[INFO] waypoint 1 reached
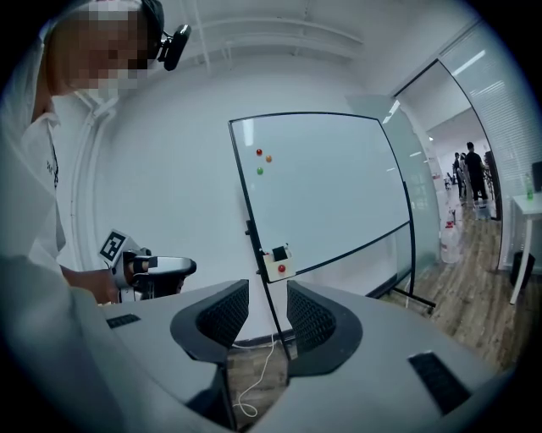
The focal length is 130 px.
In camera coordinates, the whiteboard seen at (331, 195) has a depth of 648mm.
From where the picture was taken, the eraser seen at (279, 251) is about 528mm away.
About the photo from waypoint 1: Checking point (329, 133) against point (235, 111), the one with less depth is point (329, 133).
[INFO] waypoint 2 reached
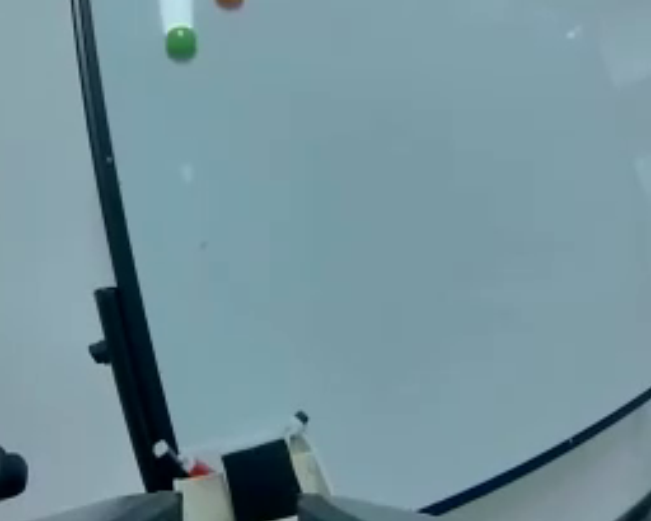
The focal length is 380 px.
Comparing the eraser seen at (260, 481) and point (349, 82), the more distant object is point (349, 82).
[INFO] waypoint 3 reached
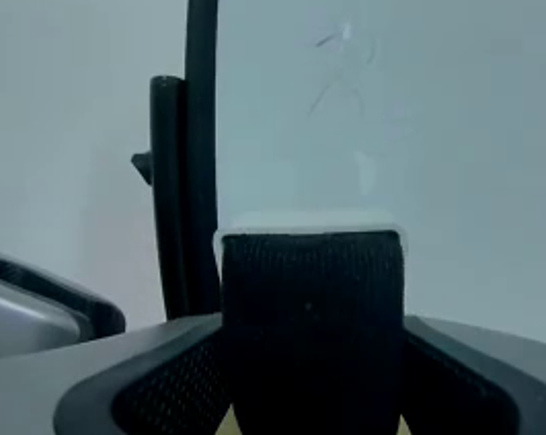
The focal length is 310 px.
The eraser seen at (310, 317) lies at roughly 93mm from the camera.
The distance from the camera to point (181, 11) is 176mm.
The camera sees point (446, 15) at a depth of 140mm.
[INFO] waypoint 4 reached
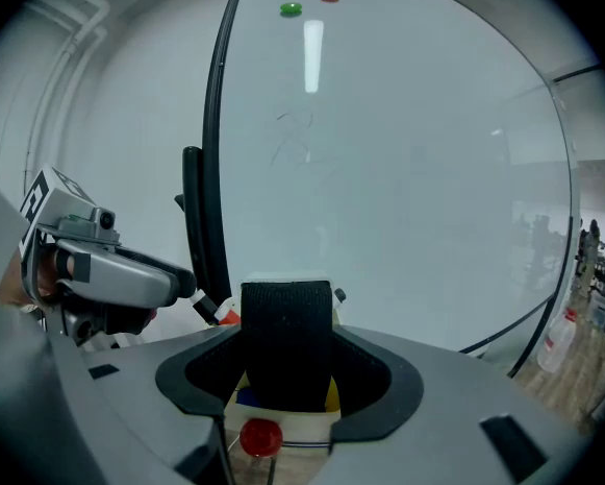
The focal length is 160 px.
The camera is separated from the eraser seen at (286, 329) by 84mm.
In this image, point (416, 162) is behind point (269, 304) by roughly 49mm.
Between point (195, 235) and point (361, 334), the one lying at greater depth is point (195, 235).
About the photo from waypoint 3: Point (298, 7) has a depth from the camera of 156mm.
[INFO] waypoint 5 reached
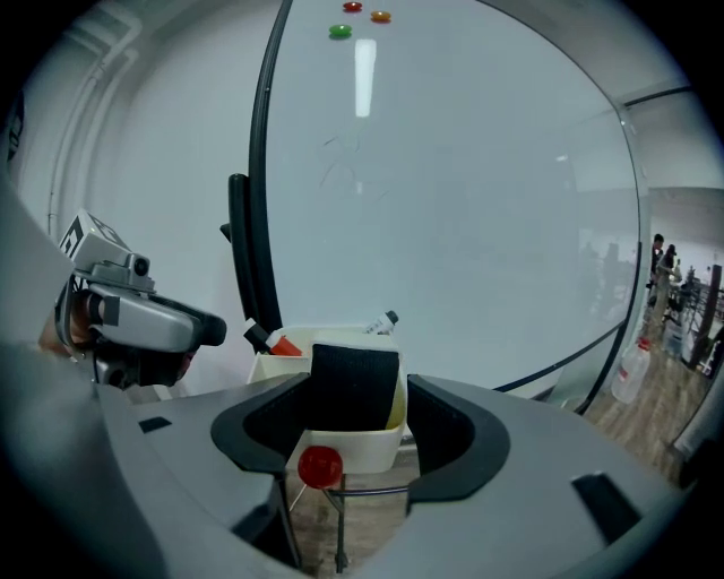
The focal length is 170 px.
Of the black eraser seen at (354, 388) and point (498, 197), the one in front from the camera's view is the black eraser seen at (354, 388).
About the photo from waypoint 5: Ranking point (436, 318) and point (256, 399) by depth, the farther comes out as point (436, 318).
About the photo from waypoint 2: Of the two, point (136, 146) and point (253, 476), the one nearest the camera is point (253, 476).
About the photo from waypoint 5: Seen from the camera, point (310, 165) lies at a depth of 141mm.
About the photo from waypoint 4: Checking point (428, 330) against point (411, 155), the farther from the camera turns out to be point (428, 330).
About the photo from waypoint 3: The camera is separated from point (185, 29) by 175mm.
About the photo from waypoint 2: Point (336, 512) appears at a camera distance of 87mm.
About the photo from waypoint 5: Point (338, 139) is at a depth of 135mm.
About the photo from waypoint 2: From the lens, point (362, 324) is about 379mm away.
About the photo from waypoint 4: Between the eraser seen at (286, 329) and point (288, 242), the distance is 86mm.
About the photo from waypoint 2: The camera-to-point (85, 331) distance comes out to 301mm.
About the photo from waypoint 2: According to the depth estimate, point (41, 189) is 297mm from the camera.
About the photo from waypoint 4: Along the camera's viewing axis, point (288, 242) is 154mm out.
